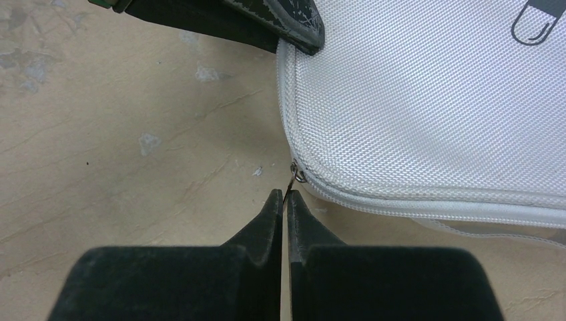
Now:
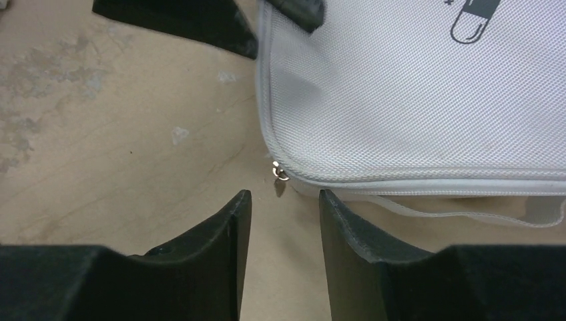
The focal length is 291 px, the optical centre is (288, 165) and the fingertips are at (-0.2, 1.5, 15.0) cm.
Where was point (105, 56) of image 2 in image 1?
[50, 37]
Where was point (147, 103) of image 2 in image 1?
[107, 101]
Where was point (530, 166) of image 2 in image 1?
out of view
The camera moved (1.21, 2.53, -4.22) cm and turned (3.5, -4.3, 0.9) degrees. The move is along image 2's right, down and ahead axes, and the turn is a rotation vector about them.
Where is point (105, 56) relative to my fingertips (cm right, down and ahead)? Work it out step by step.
Same point in image 1: (50, 37)
Lens distortion: small
Corrected for the turn = (50, 37) rotated by (-3.5, 4.3, -0.9) degrees = (88, 67)
Disparity in x = 88 - 105 = -17 px
Pixels from centre = 88 - 288 = -200 px
Depth = (focal length * move right - pixels from centre * move ahead) / disparity = (291 * 1.21 - (-200) * (-4.22)) / (-17) = (352.11 - 844) / (-17) = -491.89 / (-17) = 28.9 cm
Right of the camera ~ -18.5 cm
Down from the camera ~ -11.0 cm
Offset = (right, down, depth) - fingertips = (-18.5, -11.0, 28.9) - (-0.2, 1.5, 15.0) = (-18.3, -12.5, 13.9) cm
Between the fingers? no
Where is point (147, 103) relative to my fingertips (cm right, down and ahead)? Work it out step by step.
Same point in image 1: (107, 101)
Lens distortion: small
Corrected for the turn = (107, 101) rotated by (-3.5, 4.3, -0.9) degrees = (137, 124)
Disparity in y = 124 - 103 = 21 px
Pixels from centre = 124 - 165 = -41 px
Depth = (focal length * move down - pixels from centre * move ahead) / disparity = (291 * 2.53 - (-41) * (-4.22)) / 21 = (736.23 - 173.02) / 21 = 563.21 / 21 = 26.8 cm
Right of the camera = (x - centre x) * depth / focal length = (147 - 288) * 26.8 / 291 = -13.0 cm
Down from the camera = (y - centre y) * depth / focal length = (103 - 165) * 26.8 / 291 = -5.7 cm
Offset = (right, down, depth) - fingertips = (-13.0, -5.7, 26.8) - (-0.2, 1.5, 15.0) = (-12.8, -7.2, 11.8) cm
Between the fingers? no
